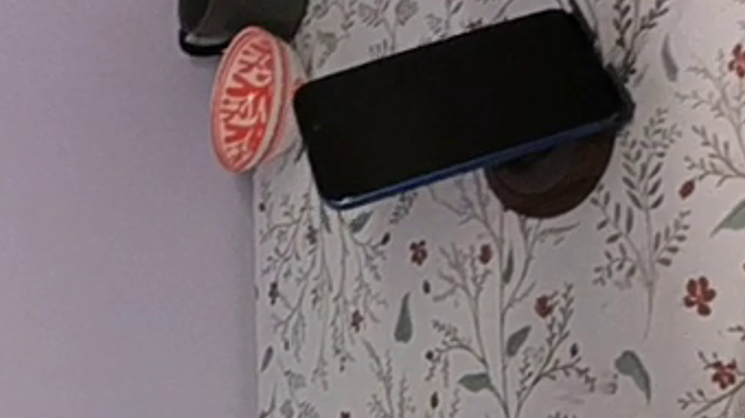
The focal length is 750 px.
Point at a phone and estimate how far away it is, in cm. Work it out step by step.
Pixel: (491, 97)
Opposite edges: (308, 151), (602, 63)
Apparent size = √((602 - 308)² + (151 - 63)²) = 307 px
Real size ≈ 14.4 cm
Depth = focal length × real size / apparent size = 750 × 14.4 / 307 = 35.2 cm
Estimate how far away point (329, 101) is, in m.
0.346
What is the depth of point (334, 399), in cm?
53.8
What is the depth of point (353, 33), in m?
0.545
